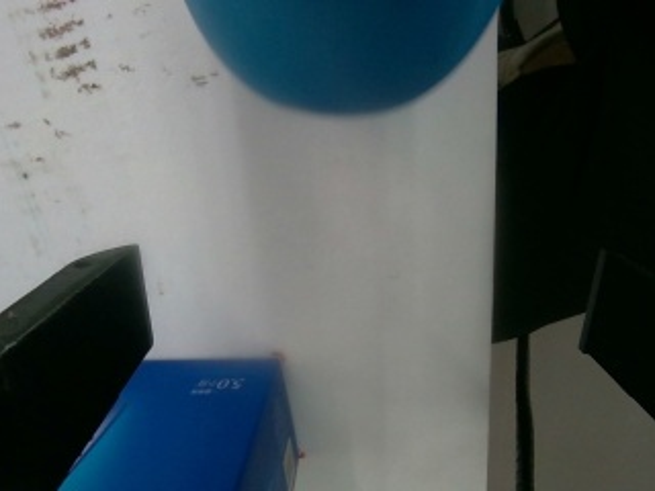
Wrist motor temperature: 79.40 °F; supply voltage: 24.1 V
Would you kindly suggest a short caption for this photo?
Gripper above a white surface with blue objects
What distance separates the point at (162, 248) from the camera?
296 millimeters
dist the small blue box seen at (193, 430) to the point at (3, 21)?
261 millimeters
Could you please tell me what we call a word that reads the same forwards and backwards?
A word that reads the same in both directions is called a palindrome.
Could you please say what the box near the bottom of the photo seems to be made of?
It seems to be made of thin printed cardboard.
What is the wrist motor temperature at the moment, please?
The wrist motor temperature is 79.40 °F.
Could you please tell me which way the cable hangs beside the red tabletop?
The cable runs roughly vertically in the picture, but the surface beside it is white rather than red.
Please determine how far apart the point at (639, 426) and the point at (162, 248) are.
1265 millimeters
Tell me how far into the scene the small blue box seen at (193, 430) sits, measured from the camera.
256 millimeters
